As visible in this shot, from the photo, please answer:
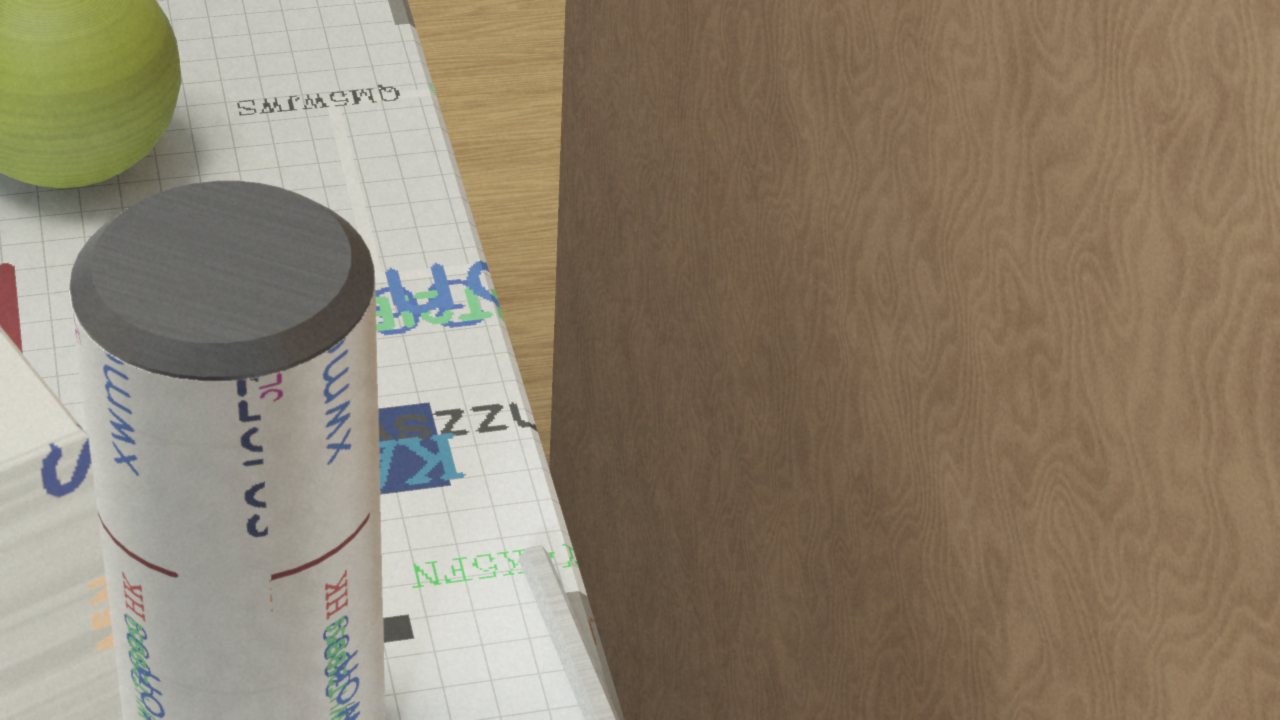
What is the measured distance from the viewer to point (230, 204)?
47.4 centimetres

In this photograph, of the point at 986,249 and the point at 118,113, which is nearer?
the point at 118,113

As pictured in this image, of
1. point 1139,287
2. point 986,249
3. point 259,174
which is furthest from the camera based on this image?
point 986,249

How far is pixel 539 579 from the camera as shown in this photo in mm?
585

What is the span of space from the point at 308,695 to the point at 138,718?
0.121 ft

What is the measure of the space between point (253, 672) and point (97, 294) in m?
0.083

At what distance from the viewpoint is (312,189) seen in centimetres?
69.6

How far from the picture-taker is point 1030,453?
2.425 feet

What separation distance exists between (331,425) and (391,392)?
174 mm

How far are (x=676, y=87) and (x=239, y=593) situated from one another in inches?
25.63

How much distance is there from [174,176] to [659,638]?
620mm

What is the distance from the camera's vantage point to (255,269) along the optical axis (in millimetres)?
461

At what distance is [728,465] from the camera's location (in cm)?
109.4

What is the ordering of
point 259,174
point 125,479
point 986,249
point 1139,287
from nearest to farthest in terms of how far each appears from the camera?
point 125,479 → point 1139,287 → point 259,174 → point 986,249

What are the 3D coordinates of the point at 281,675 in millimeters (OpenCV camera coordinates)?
(-67, 59, 497)

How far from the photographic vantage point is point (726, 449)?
3.591 ft

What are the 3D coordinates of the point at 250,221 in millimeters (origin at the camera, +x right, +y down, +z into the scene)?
(-69, -25, 471)

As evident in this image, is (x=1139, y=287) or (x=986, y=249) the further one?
(x=986, y=249)

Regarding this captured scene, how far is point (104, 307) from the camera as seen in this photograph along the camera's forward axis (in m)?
0.452

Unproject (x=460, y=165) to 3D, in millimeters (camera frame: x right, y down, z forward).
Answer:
(-119, -129, 1756)

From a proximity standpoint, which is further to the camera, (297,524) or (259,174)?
(259,174)

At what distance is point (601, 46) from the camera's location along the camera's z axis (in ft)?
4.087
